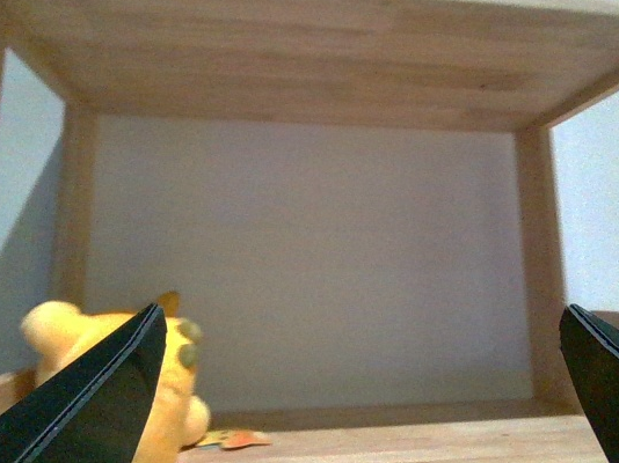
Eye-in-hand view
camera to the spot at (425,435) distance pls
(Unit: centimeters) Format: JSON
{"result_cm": 46.5}
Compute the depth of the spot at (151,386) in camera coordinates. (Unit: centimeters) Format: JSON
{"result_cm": 9.5}
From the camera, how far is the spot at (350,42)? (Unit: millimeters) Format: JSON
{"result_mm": 390}
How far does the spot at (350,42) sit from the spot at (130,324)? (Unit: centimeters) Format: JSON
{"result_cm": 35.4}
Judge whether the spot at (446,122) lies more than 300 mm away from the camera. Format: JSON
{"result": true}
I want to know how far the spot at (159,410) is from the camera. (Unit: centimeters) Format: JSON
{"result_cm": 32.6}
